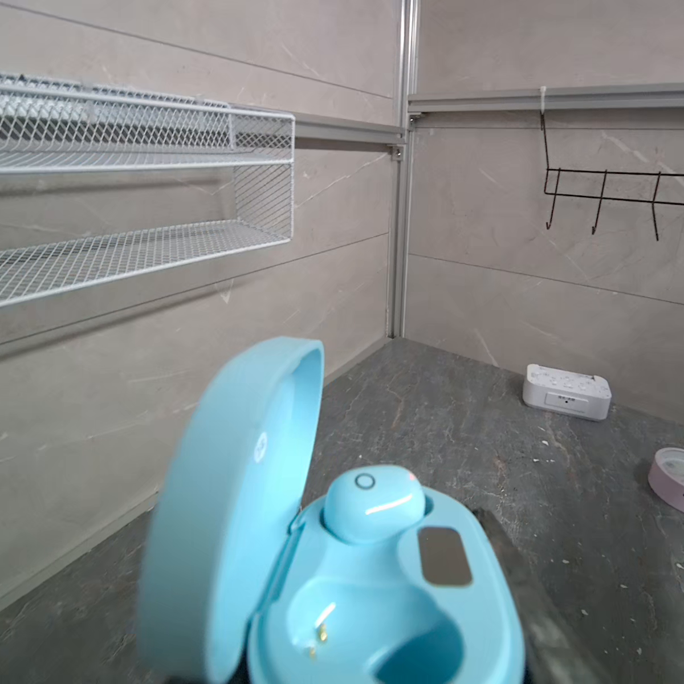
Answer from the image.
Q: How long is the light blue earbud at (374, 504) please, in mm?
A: 22
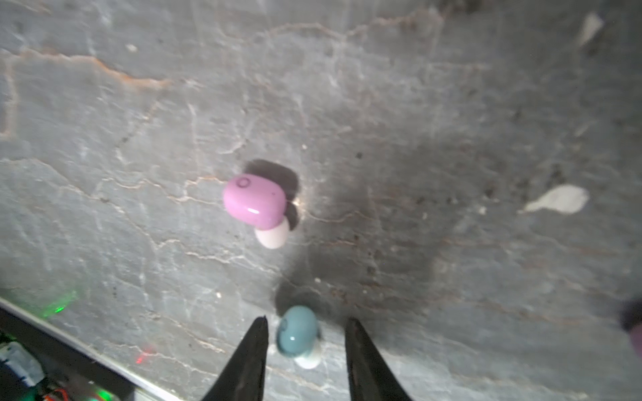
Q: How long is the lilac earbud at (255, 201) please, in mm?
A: 25
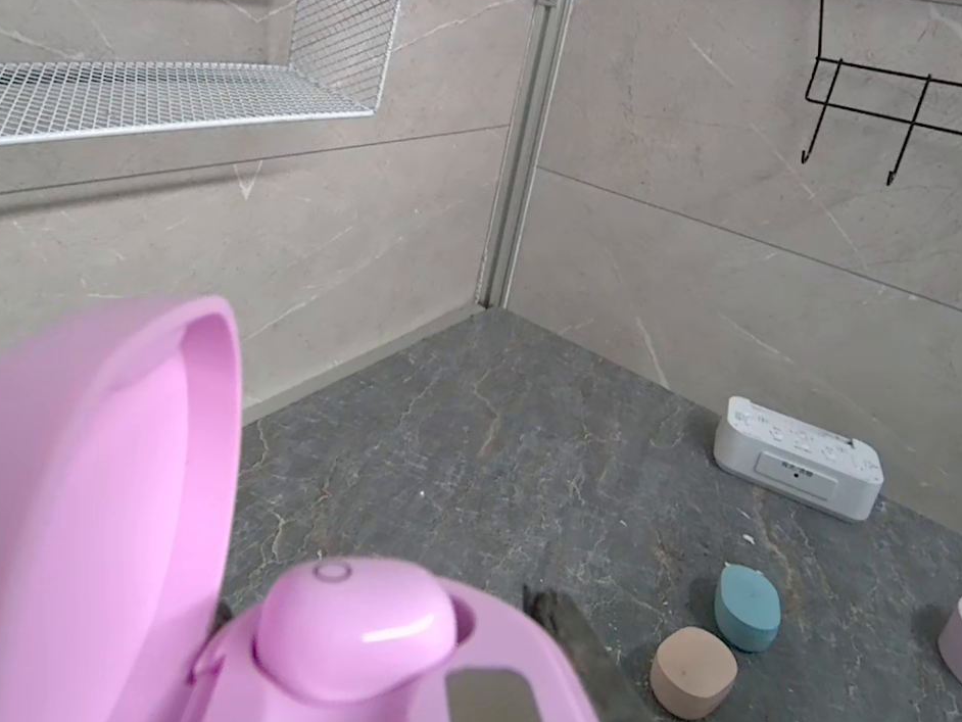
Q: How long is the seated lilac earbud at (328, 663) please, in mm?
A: 21
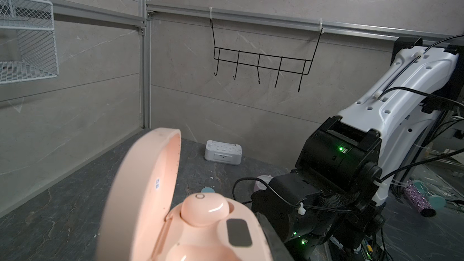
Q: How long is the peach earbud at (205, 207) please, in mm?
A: 21
